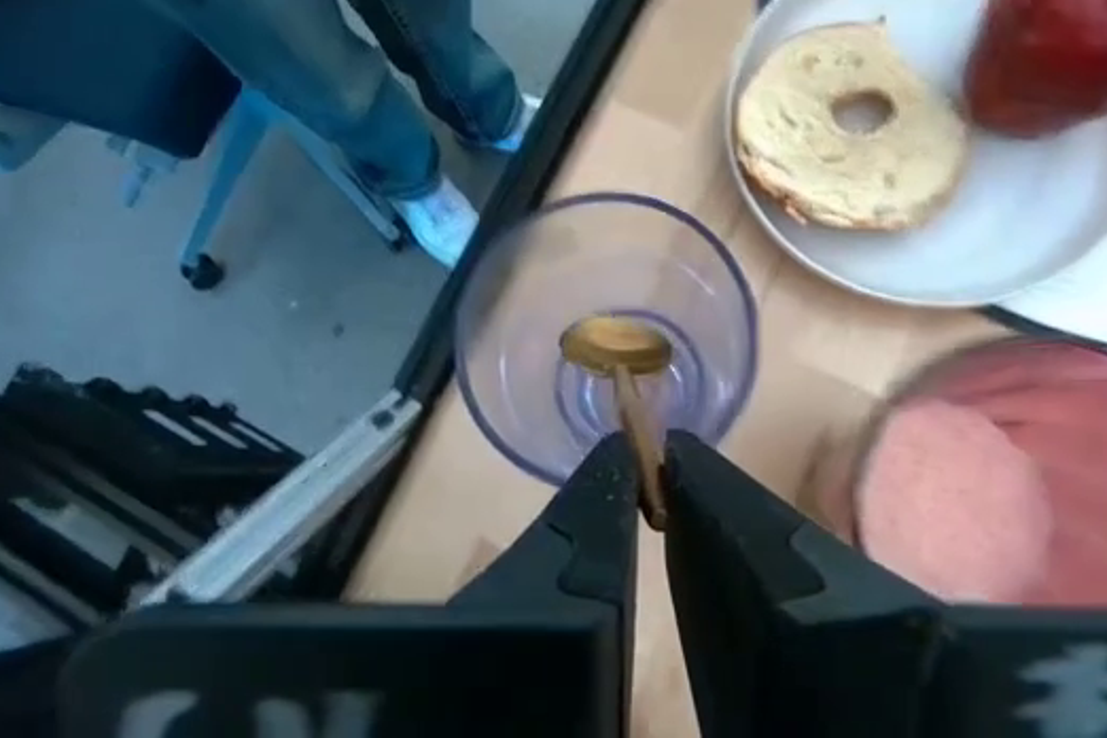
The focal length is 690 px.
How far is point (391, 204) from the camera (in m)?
1.086
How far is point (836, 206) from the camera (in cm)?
30.4
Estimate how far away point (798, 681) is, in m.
0.056
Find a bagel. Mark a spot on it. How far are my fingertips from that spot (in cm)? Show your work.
Where the fingertips would meet: at (645, 470), depth ≈ 10.9 cm
Bagel: at (851, 179), depth ≈ 30.8 cm
Forward = object depth - fingertip depth = 30.8 - 10.9 = 19.9 cm
Right of the fingertips ≈ 11.2 cm
Down from the fingertips ≈ -9.6 cm
Distance = sqrt(forward^2 + right^2 + down^2) = sqrt(19.9^2 + 11.2^2 + (-9.6)^2) = 24.8 cm
